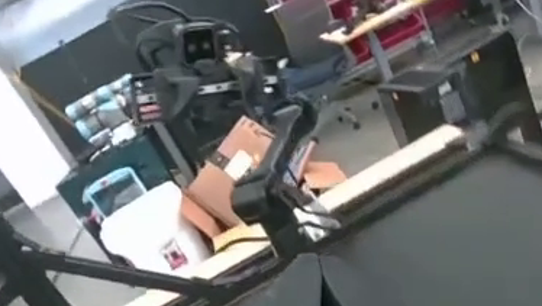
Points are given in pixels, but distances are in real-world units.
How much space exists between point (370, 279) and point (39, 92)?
4.17 metres

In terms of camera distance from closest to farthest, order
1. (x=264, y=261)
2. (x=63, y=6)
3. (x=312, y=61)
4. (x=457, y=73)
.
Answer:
(x=264, y=261) < (x=457, y=73) < (x=312, y=61) < (x=63, y=6)

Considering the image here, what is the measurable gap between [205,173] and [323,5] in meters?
1.81

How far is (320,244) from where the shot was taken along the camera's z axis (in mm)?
729

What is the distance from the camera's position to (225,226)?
102.76 inches

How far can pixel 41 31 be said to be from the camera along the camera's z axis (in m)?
4.23

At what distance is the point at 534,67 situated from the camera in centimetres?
316.3

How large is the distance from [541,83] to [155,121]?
2.99m

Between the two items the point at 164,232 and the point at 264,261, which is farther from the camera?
the point at 164,232

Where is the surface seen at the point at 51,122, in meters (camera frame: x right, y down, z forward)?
(-1.934, -0.262, 4.179)

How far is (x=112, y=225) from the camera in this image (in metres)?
2.42

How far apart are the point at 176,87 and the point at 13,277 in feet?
1.24

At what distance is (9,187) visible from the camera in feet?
14.35

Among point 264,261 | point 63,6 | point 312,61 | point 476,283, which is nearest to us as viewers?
point 476,283

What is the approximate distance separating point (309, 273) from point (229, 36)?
0.55 meters

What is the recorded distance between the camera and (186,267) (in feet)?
7.54

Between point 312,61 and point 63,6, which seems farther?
point 63,6

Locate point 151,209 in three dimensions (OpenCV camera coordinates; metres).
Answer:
(-0.625, 0.298, 2.448)

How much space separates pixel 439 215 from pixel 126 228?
6.357ft

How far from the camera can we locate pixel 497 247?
0.55 metres

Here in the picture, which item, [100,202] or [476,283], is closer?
[476,283]

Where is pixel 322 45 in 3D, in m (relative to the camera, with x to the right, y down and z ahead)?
(0.392, -0.810, 3.660)

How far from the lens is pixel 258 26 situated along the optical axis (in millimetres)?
4074
